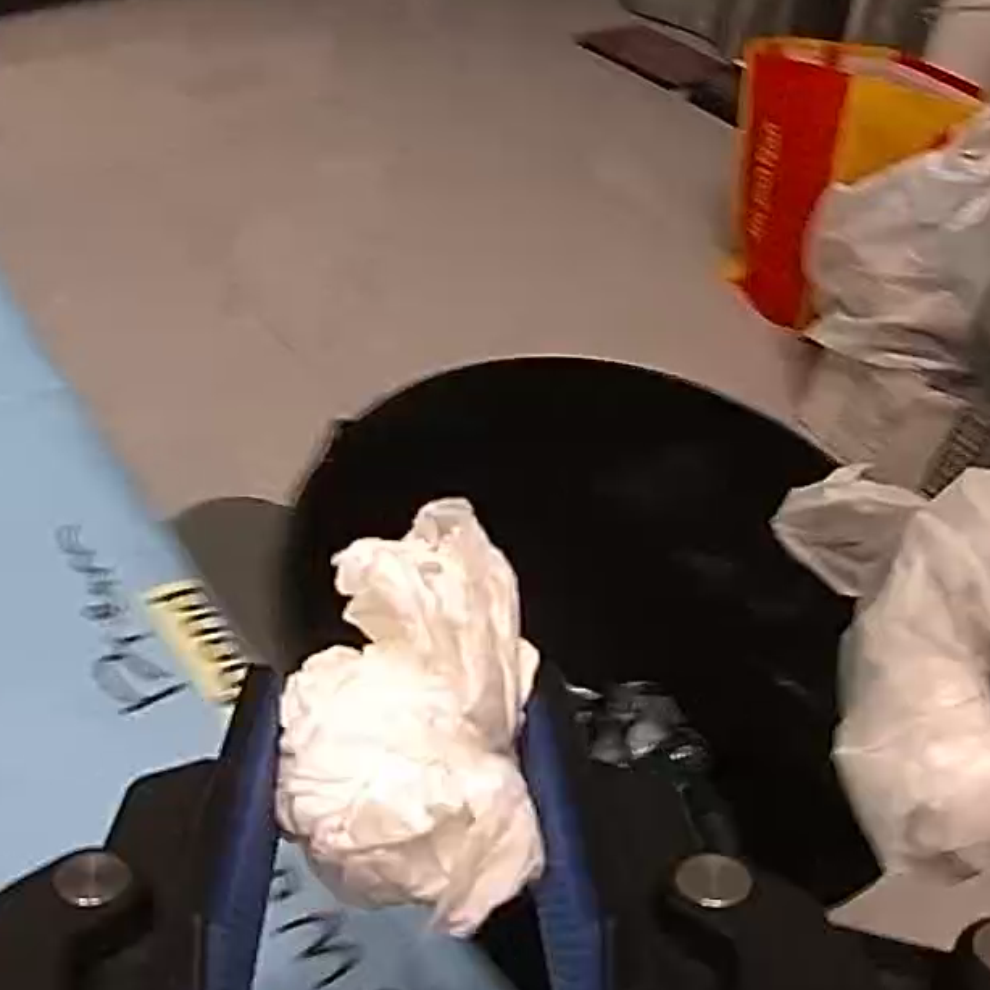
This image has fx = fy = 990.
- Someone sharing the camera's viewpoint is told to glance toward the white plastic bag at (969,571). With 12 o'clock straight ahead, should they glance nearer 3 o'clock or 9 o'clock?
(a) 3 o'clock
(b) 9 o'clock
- a
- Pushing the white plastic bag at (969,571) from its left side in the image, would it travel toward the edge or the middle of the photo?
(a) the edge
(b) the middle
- a
